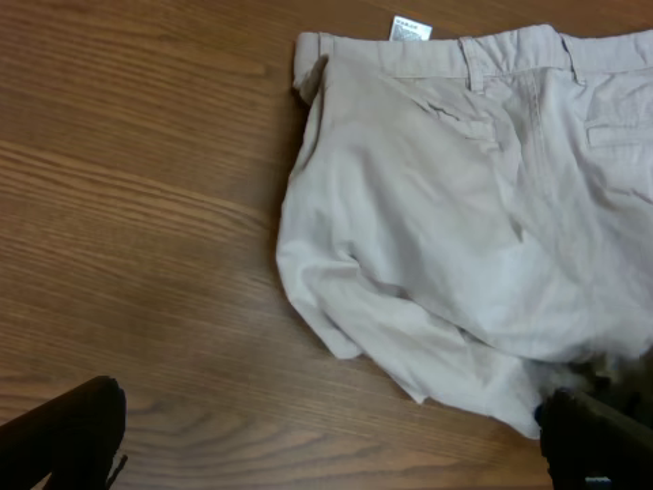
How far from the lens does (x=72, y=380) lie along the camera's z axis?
0.33 metres

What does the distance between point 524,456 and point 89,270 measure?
395 mm

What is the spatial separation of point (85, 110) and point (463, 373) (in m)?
0.36

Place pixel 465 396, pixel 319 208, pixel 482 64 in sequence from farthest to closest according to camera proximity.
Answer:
pixel 482 64
pixel 465 396
pixel 319 208

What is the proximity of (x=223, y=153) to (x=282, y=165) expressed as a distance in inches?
1.92

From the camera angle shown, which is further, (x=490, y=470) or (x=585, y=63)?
(x=585, y=63)

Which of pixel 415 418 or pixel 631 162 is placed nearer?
pixel 415 418

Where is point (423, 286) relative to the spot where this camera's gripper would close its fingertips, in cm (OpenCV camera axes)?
(7.1, -0.3, 23.2)

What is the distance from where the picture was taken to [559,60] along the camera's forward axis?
43.2 centimetres

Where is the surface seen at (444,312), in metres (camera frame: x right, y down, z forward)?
(0.090, 0.051, 0.335)

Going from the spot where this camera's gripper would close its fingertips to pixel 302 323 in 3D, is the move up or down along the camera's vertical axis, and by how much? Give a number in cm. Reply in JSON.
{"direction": "down", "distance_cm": 3.0}

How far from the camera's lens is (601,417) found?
0.248 ft

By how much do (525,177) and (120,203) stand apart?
14.03 inches

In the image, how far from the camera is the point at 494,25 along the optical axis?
16.72 inches

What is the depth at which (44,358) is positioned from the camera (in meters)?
0.33

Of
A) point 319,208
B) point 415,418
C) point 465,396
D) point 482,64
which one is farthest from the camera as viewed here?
point 482,64

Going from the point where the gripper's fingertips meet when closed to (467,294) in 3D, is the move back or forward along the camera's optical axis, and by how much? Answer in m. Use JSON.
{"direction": "forward", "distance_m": 0.229}

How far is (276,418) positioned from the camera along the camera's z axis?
13.81 inches

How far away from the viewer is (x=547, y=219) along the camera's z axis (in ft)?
1.34

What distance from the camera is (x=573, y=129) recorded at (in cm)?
42.6

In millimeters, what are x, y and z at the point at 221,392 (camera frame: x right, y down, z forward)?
(-82, 115, 346)

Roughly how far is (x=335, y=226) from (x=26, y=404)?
260 mm

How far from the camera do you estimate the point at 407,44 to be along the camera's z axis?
40.6 cm

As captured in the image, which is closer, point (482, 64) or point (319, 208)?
point (319, 208)

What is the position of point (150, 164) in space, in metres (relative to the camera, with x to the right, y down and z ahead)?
(-0.141, -0.065, 0.357)

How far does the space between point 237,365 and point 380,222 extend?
15.9cm

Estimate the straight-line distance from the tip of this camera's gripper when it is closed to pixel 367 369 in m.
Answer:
0.28
